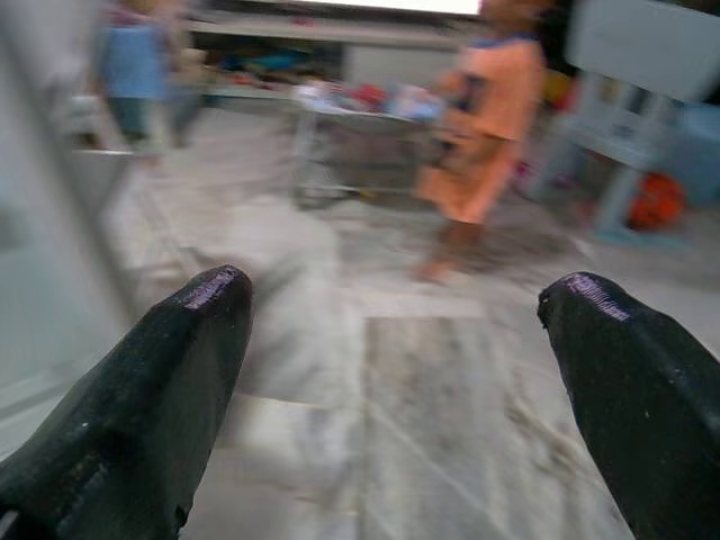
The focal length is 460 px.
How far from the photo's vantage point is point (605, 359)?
78mm

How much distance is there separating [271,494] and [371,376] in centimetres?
31.8

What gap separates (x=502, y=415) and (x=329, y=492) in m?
0.402

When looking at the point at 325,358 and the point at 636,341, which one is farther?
the point at 325,358

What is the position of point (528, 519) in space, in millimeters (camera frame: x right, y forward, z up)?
(311, 842, -466)

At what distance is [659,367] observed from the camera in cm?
6.6

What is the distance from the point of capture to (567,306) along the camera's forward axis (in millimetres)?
91

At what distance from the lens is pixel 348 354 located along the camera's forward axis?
1061 mm

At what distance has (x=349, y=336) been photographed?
110.0cm

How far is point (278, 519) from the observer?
0.809m

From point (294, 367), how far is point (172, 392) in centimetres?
98.9

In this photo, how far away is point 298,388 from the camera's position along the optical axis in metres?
0.986

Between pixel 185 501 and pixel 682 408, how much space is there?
0.076 meters

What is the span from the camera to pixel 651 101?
121.4 cm

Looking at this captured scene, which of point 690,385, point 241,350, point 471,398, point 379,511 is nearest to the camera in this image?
point 690,385

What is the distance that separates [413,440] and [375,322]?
311mm

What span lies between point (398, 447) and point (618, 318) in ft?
2.984

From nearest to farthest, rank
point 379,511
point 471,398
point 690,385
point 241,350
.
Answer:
point 690,385 < point 241,350 < point 379,511 < point 471,398

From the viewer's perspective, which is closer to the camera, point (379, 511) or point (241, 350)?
point (241, 350)

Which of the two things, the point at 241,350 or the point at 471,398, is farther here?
the point at 471,398

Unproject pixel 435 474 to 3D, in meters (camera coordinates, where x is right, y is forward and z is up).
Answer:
(0.147, 0.884, -0.401)

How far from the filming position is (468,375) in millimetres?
1050

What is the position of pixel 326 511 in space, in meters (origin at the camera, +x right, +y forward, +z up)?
(-0.061, 0.824, -0.441)
